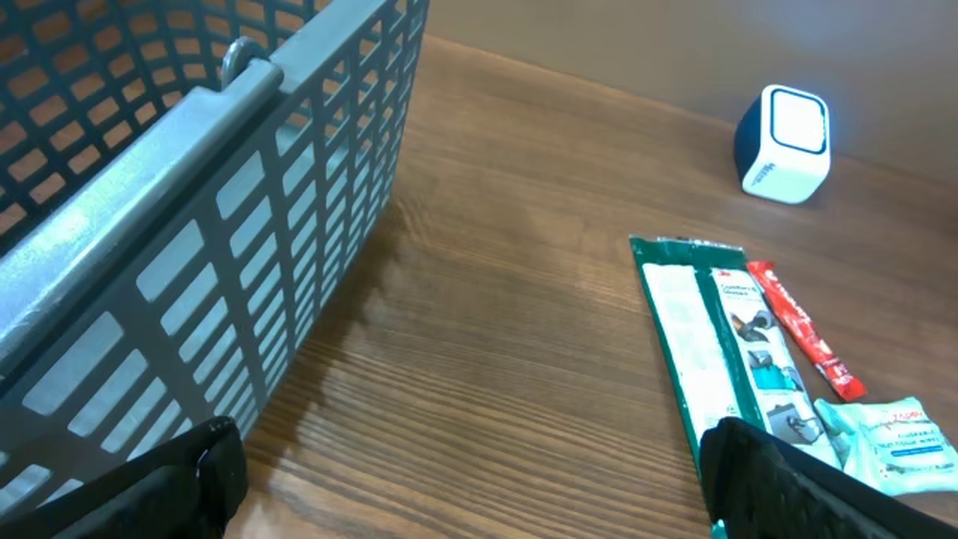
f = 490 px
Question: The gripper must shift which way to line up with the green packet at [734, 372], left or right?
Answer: The answer is right.

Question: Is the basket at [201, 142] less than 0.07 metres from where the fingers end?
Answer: no

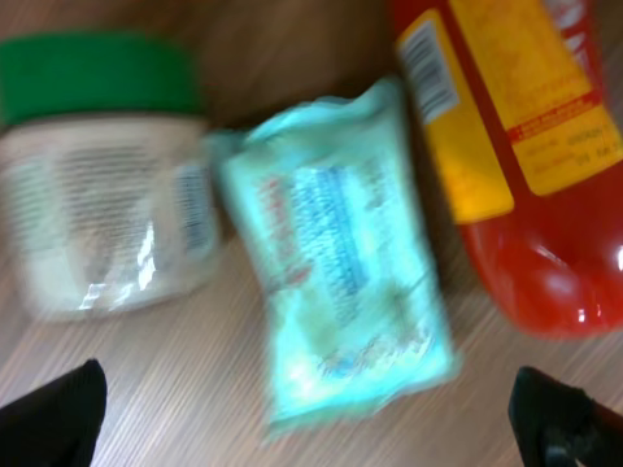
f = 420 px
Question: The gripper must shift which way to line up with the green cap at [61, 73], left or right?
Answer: The answer is left.

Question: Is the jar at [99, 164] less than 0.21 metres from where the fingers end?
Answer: yes

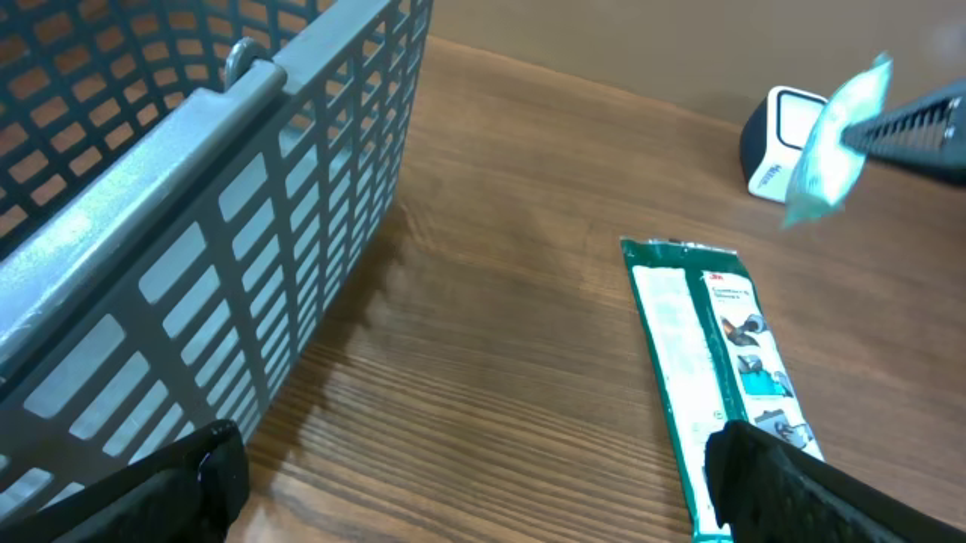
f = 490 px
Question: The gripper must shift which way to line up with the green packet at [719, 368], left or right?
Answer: The answer is right.

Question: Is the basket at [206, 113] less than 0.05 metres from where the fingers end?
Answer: no

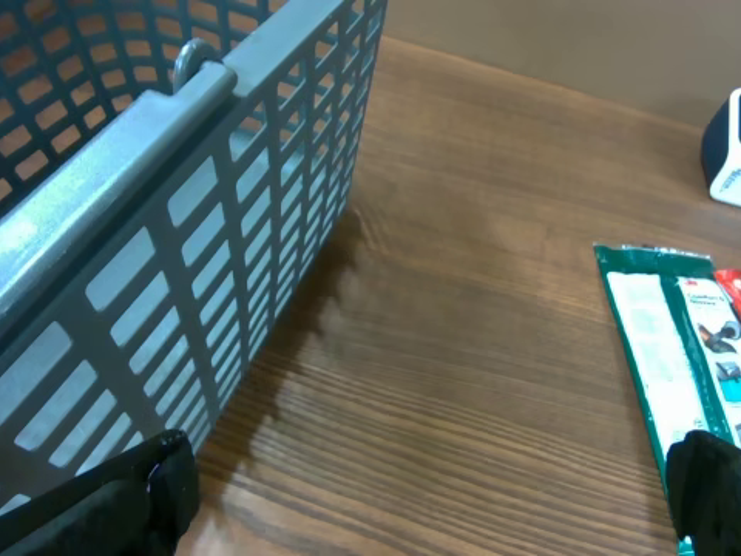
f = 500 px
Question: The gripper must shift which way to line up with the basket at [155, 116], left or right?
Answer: The answer is left.

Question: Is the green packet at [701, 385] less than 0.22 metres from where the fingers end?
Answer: no

